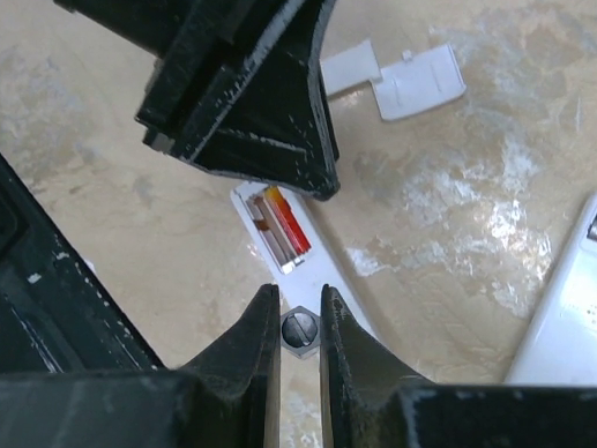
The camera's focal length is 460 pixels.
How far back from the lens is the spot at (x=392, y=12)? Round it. 11 inches.
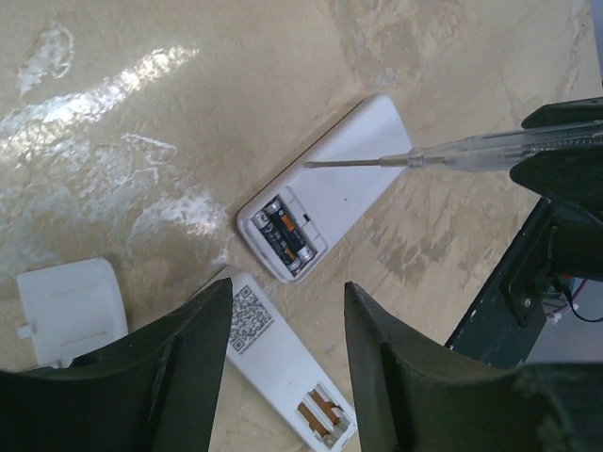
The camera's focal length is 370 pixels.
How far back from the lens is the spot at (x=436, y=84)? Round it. 11 inches.
